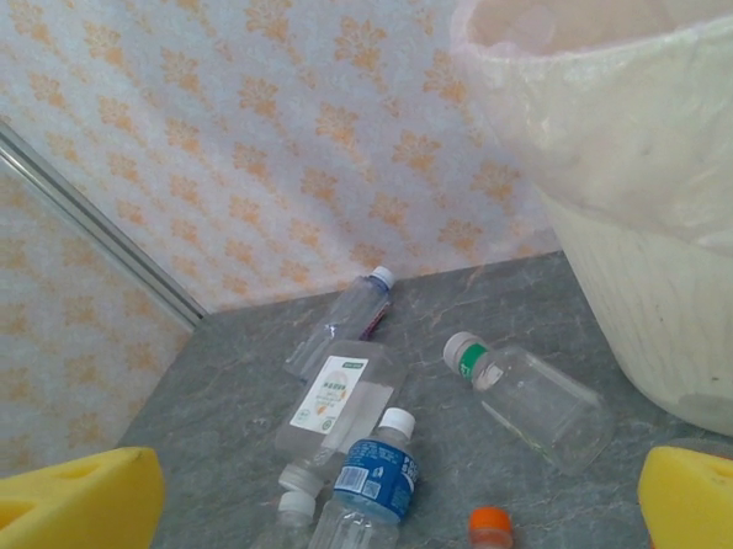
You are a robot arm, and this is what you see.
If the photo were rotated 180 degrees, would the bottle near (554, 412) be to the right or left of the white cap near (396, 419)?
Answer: left
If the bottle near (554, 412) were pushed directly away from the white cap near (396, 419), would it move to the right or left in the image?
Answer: right
